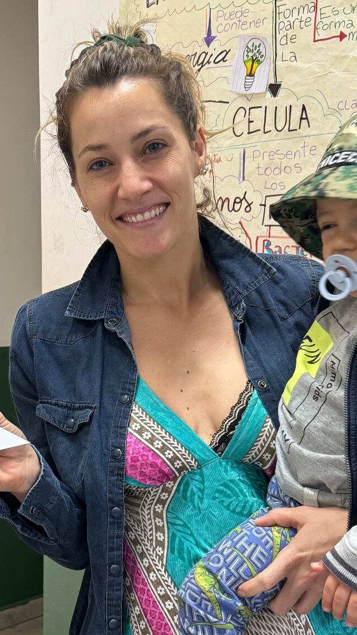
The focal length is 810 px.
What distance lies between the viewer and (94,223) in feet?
6.85

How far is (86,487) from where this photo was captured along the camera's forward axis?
1200mm

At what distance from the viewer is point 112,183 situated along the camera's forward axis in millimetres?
1161

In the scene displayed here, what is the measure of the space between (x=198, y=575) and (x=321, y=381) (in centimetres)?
31

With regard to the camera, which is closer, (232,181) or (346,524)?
(346,524)

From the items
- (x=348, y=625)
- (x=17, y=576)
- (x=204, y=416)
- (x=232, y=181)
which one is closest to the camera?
(x=348, y=625)

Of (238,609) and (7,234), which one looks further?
(7,234)

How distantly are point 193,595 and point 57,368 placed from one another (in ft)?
1.39

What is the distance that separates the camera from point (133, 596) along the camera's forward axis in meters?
1.20

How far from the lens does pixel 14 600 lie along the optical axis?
12.0ft

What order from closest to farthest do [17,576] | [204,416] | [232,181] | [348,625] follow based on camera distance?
[348,625]
[204,416]
[232,181]
[17,576]

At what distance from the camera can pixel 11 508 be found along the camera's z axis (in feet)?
4.00

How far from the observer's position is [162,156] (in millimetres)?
1182

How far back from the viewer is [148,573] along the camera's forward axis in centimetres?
118

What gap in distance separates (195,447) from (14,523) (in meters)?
0.33

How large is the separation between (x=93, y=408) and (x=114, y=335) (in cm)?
12

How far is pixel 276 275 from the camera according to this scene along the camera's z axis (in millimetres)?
1334

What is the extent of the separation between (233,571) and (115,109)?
25.7 inches

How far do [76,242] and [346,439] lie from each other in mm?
1266

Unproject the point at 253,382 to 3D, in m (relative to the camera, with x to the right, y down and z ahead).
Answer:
(0.11, 0.10, 1.21)

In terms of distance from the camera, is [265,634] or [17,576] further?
[17,576]

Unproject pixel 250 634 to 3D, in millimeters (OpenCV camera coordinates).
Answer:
(102, 445, 1106)

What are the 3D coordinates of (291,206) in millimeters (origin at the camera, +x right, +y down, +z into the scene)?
(150, -147, 1131)
